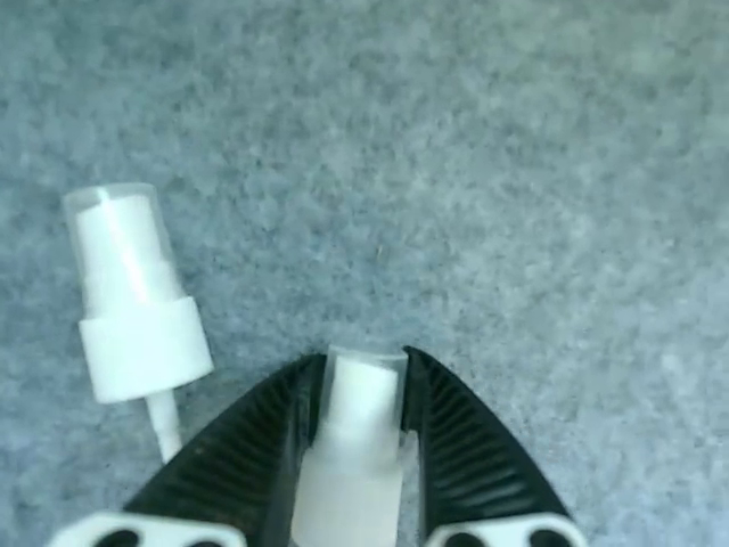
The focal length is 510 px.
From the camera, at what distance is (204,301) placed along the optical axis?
123 mm

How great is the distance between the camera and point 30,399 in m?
0.122

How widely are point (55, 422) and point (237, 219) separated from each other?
0.215 feet

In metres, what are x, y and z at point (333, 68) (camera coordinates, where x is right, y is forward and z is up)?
(-0.010, 0.117, 0.047)

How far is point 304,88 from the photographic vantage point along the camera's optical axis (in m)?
0.118

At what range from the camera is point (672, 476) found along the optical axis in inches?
5.04

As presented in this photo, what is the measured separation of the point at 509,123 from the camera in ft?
0.391

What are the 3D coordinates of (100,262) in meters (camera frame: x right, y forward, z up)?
(-0.061, 0.114, 0.003)

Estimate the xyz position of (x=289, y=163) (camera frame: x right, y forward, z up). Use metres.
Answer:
(-0.020, 0.119, 0.026)

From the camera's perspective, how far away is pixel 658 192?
121 millimetres

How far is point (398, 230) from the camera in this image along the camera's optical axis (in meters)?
0.121

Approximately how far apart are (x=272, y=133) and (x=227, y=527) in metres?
0.081

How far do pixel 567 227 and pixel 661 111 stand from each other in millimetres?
34

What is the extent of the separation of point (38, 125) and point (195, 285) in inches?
1.96

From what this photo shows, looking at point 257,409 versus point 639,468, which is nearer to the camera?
point 257,409

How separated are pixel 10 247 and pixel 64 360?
0.029 metres

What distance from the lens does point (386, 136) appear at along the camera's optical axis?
119 mm

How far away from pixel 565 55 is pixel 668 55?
2.4 cm

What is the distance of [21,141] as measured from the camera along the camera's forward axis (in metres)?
0.117
